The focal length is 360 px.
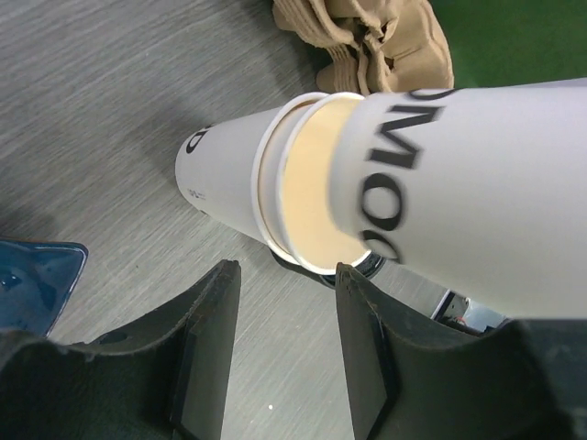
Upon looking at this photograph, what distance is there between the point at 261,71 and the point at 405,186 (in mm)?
213

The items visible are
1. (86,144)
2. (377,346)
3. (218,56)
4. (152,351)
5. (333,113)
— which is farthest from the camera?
(218,56)

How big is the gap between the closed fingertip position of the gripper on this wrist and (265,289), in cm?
17.8

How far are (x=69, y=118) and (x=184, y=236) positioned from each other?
10.2 centimetres

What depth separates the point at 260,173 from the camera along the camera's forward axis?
0.517 ft

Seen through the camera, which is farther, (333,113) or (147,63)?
(147,63)

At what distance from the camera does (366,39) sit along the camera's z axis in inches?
9.83

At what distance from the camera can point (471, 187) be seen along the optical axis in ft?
0.308

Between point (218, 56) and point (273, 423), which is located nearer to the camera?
point (218, 56)

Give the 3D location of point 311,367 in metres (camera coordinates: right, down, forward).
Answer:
(0.018, 0.156, 0.385)

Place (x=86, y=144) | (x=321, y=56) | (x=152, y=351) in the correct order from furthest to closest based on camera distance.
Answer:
(x=321, y=56)
(x=86, y=144)
(x=152, y=351)

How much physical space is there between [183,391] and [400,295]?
45.3cm

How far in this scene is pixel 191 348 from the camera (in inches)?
3.05

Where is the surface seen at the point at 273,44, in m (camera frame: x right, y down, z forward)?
(-0.016, -0.141, 0.284)

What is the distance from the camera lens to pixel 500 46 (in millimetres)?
313

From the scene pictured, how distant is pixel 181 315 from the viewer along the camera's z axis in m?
0.086

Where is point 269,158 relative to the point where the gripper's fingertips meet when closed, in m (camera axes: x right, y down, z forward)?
(-0.007, -0.045, 0.005)

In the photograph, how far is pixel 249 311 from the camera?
0.314 metres

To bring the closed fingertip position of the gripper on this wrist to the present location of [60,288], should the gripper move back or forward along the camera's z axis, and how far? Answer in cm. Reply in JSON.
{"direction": "forward", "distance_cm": 3.6}

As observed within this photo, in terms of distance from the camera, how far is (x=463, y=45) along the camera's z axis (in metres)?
0.326

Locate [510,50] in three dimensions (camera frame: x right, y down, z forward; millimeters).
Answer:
(190, -151, 313)

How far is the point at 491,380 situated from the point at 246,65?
27.4cm

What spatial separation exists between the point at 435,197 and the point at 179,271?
0.207m

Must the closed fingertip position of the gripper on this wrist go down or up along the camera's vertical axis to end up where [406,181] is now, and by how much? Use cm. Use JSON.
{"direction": "up", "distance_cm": 3.0}

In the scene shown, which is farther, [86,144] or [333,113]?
[86,144]

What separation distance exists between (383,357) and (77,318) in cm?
21.4

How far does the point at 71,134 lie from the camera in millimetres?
202
